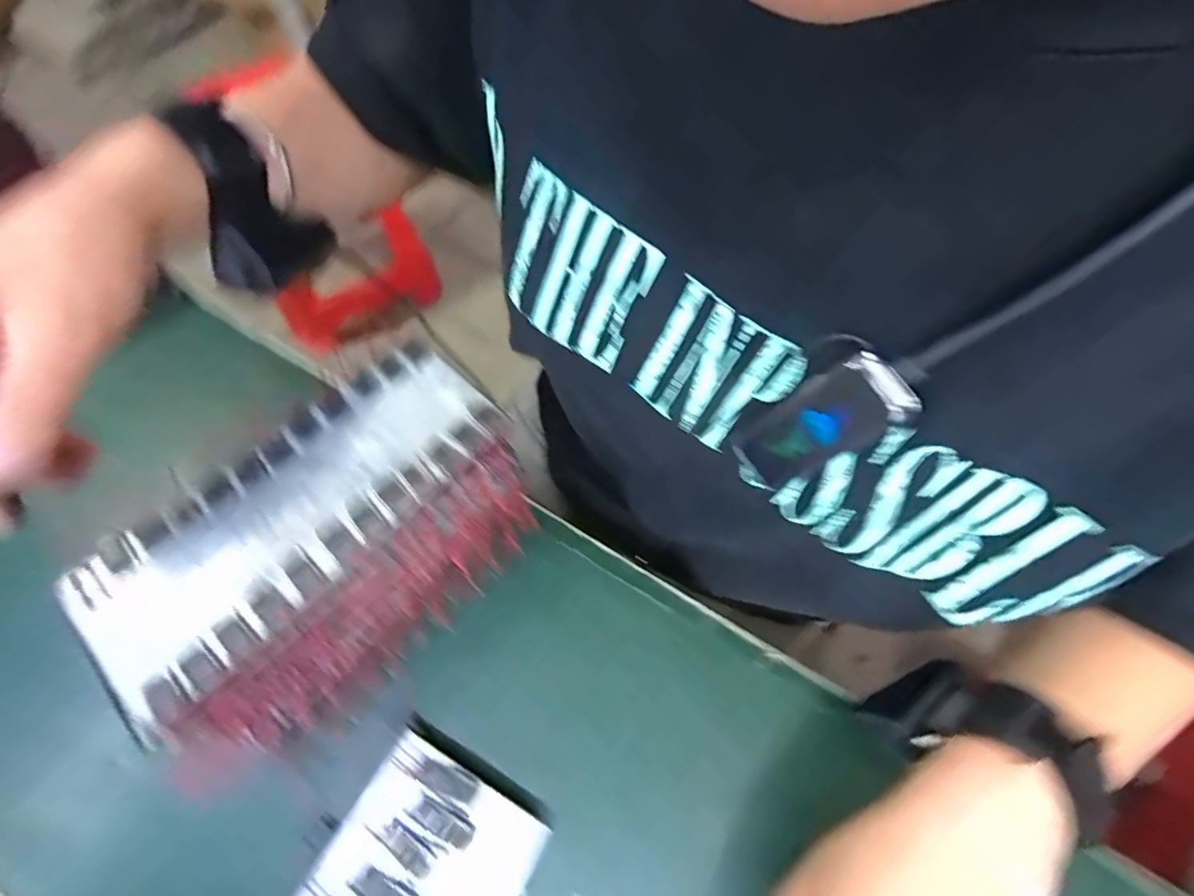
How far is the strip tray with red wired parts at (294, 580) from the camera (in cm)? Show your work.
Edge pixels: (102, 684), (504, 416)
Physical span ≈ 25.9 cm
Span in the image = √((504 - 102)² + (684 - 416)²) = 483 px
Focal length ≈ 530 px
Depth = focal length · physical span / span in the image = 530 · 25.9 / 483 = 28.4 cm
